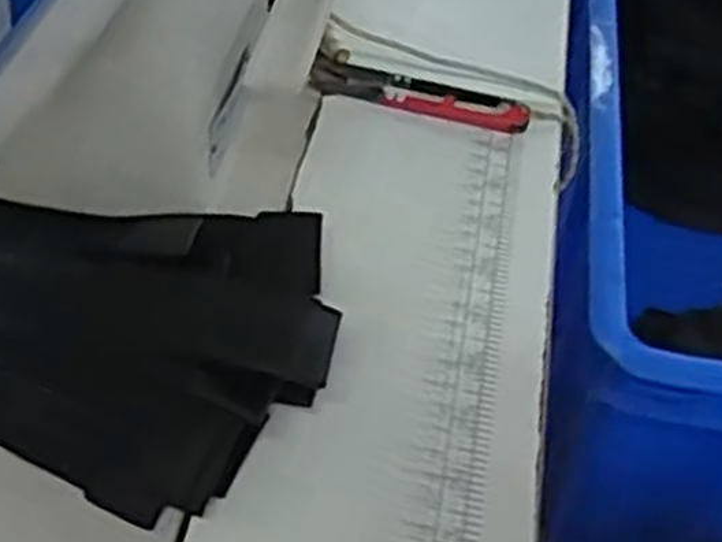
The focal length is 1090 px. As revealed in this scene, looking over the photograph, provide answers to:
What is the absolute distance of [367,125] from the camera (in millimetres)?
502

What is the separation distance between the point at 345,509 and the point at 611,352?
0.173m

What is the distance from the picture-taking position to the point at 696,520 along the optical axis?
1.928 ft

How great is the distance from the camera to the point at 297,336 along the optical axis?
1.233 ft

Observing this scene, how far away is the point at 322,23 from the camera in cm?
50.2

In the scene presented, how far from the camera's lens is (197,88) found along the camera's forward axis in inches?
16.36

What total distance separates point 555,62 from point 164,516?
15.37 inches

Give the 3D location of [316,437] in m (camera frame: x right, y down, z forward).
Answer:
(-0.016, 0.058, 0.386)

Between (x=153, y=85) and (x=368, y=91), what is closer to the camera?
(x=153, y=85)

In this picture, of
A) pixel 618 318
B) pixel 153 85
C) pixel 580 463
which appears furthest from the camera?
pixel 580 463

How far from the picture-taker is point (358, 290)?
0.427 metres

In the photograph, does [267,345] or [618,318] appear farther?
[618,318]

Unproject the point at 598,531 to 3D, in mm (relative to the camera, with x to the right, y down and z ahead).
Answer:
(131, 143, 612)

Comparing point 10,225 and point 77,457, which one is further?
point 10,225

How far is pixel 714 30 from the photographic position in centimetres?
75.4

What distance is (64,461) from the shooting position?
14.40 inches

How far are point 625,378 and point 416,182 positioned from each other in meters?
0.130

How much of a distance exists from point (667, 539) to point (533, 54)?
0.284m

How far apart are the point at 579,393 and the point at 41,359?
255 millimetres

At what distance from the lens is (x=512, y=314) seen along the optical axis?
432mm

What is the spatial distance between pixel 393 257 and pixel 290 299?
70mm

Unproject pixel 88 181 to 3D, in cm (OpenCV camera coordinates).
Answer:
(-10.5, -3.4, 41.5)

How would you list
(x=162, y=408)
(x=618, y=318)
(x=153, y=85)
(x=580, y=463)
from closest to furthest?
(x=162, y=408) < (x=153, y=85) < (x=618, y=318) < (x=580, y=463)
